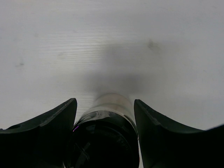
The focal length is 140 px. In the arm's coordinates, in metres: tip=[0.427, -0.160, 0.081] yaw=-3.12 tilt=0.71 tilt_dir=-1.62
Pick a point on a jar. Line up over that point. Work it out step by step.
Jar: at (106, 122)
Spot straight below the gripper: (105, 101)
Offset right in the image ≈ 0.000 m
Offset up in the image ≈ -0.001 m
Image right, in the arm's axes = (cos(yaw), sin(yaw)) = (cos(-3.12), sin(-3.12)) = (-1.000, -0.022)
Image up, in the arm's axes = (-sin(yaw), cos(yaw)) = (0.022, -1.000)
Move = offset right × image right + offset up × image up = 0.000 × (-1.000, -0.022) + (-0.001) × (0.022, -1.000) = (0.000, 0.001) m
New position = tip + move = (0.427, -0.160) + (0.000, 0.001) = (0.427, -0.159) m
Length of the move = √(0.000² + 0.001²) = 0.001 m
Lined up to begin with (within 0.02 m)? 0.001 < 0.02, so yes
